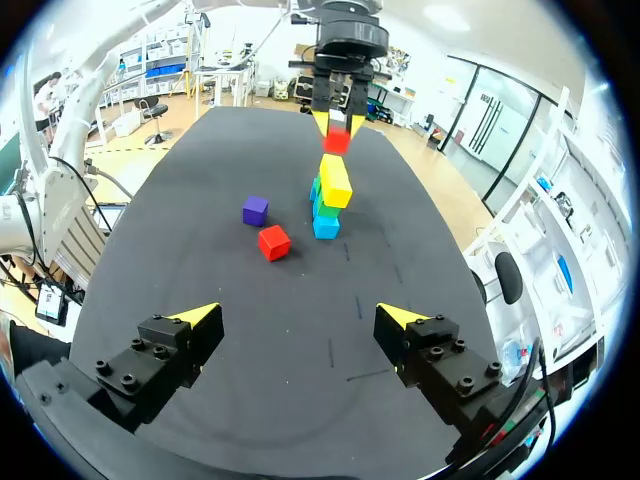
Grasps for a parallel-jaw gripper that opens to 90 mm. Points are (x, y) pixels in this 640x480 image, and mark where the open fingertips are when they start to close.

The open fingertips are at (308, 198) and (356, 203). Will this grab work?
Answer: Yes

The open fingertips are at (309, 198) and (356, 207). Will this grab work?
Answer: Yes

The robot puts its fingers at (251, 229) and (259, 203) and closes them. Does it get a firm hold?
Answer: Yes

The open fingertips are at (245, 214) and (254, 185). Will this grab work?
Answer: No

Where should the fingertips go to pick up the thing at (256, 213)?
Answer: [[239, 211], [272, 219]]

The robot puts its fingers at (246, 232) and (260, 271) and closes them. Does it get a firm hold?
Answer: No

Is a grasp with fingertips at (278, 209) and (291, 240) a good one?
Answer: No

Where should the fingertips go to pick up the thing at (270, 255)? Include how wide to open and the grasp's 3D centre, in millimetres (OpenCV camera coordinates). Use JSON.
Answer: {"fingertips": [[247, 258], [294, 235]], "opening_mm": 77, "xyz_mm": [-46, 18, 283]}

